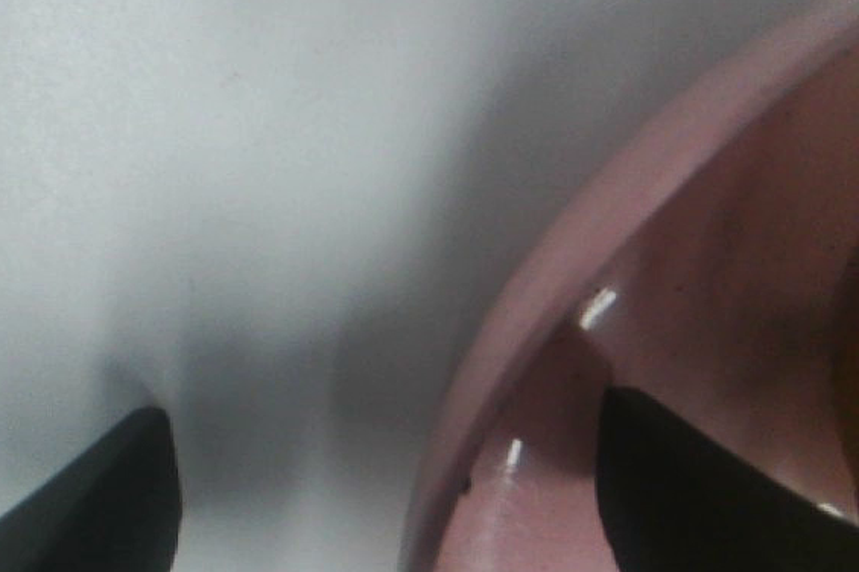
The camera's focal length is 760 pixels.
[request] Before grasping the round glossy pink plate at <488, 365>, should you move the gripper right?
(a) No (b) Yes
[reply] b
